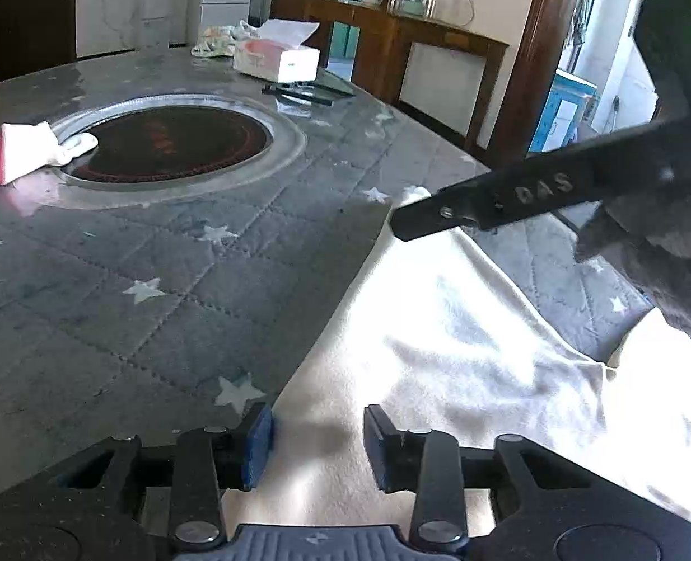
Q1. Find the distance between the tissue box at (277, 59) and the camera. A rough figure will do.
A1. Around 56 cm.

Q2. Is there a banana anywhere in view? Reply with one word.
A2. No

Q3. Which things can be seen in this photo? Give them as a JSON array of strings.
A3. ["table with a star-patterned cover", "round dark inset", "tissue box", "pale cloth", "black gripper", "wooden furniture"]

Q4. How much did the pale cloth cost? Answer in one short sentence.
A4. The photo can't tell me what the cloth cost.

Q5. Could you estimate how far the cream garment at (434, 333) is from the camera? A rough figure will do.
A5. Around 20 cm.

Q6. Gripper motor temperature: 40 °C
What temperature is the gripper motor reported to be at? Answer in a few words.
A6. 40 °C

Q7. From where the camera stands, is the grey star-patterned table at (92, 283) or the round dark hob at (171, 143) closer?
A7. The grey star-patterned table.

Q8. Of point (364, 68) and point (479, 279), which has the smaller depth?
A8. Point (479, 279).

